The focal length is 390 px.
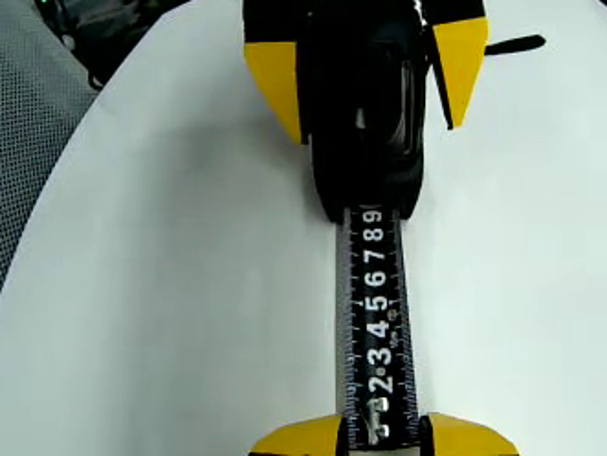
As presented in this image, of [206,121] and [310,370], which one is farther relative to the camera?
[206,121]

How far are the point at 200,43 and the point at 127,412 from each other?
297 millimetres

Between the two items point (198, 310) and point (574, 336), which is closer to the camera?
point (574, 336)

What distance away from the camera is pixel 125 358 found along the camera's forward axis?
15.5 cm

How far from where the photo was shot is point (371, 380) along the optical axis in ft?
0.39

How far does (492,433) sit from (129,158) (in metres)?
0.24

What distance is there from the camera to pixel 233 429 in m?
0.13

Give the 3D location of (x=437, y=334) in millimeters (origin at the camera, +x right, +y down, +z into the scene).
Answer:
(49, 41, 137)

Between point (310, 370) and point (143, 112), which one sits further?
point (143, 112)

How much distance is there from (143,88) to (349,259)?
0.24 metres

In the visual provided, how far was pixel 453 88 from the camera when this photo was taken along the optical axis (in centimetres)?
13.7

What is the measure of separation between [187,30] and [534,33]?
12.49 inches

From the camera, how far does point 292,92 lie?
154mm

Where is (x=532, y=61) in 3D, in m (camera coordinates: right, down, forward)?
(0.154, -0.119, 0.218)

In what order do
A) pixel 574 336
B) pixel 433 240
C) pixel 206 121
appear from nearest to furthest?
pixel 574 336 < pixel 433 240 < pixel 206 121

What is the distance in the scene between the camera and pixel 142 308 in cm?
16.7

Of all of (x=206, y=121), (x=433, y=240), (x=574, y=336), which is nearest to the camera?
(x=574, y=336)

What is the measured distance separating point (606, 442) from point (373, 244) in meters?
0.12

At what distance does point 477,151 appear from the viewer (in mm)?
182

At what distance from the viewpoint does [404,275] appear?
0.14 m

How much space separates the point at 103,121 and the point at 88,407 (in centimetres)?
21.2

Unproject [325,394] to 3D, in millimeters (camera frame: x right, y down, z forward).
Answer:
(6, 61, 133)

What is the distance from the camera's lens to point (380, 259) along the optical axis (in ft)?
0.49
